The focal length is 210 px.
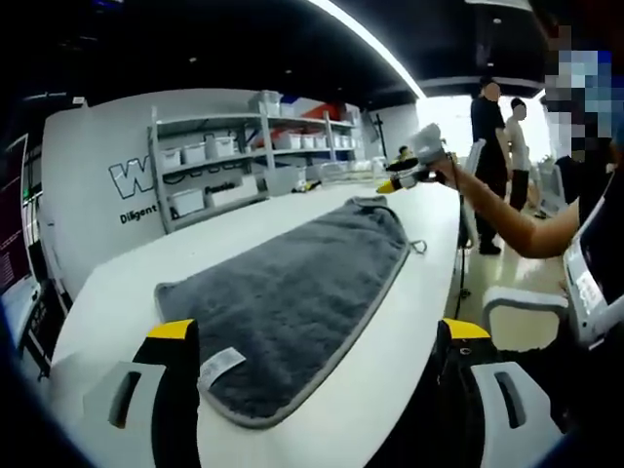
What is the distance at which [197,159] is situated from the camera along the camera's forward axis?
2.011 meters

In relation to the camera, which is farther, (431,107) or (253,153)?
(431,107)

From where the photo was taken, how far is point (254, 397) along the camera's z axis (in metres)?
0.124

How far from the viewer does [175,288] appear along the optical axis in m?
0.314

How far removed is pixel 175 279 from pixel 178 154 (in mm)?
2160

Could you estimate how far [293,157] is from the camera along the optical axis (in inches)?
149.73

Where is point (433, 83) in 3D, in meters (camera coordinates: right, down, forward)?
(3.067, -3.939, 3.696)

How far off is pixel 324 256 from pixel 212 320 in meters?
0.221

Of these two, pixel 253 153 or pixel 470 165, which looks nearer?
pixel 470 165

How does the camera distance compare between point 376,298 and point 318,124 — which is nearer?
point 376,298

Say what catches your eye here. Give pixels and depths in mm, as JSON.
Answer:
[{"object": "white label", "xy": [220, 363], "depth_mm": 158}, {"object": "towel", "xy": [293, 292], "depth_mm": 278}, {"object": "white table", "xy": [146, 264], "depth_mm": 499}]

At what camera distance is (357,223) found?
1.715 feet

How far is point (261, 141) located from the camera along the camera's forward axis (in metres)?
3.116

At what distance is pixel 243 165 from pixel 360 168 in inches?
92.08

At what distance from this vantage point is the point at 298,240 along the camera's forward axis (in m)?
0.484

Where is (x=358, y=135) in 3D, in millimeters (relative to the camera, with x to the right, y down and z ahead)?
(1066, -2509, 4782)

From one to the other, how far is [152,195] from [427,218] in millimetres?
2819

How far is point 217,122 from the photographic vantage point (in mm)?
2210
